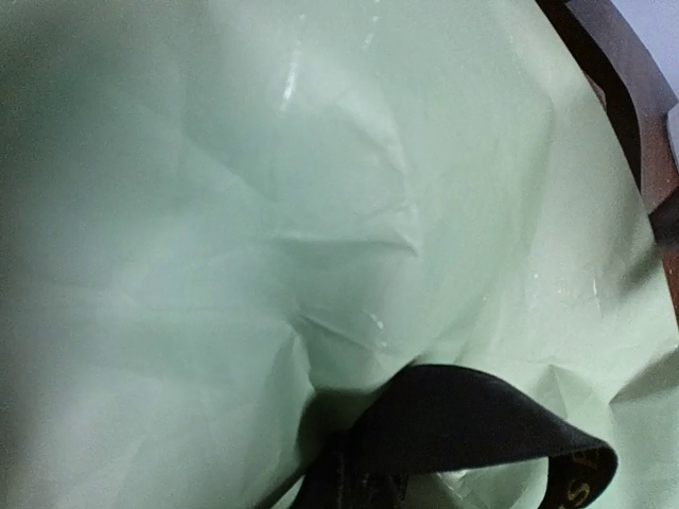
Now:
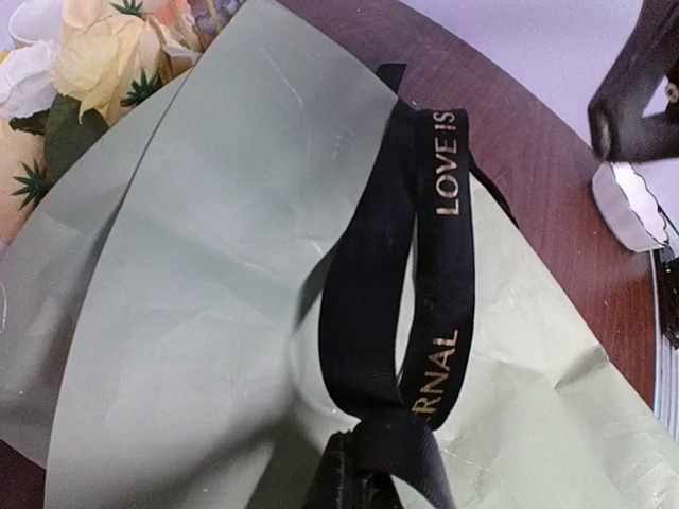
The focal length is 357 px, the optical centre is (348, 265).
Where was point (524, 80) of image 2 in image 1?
out of view
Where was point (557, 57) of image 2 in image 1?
out of view
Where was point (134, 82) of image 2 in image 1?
out of view
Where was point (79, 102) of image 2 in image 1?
out of view
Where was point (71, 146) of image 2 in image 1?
out of view
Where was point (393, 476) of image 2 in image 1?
on the gripper
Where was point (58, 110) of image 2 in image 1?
out of view
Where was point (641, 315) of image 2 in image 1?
out of view
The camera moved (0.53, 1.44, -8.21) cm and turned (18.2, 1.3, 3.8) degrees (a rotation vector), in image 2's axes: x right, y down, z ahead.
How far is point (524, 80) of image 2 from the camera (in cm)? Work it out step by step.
Same point in image 1: out of view, so can't triangulate
Estimated depth ≈ 43.8 cm
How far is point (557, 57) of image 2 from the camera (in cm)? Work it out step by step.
Same point in image 1: out of view, so can't triangulate
Estimated depth ≈ 40.4 cm
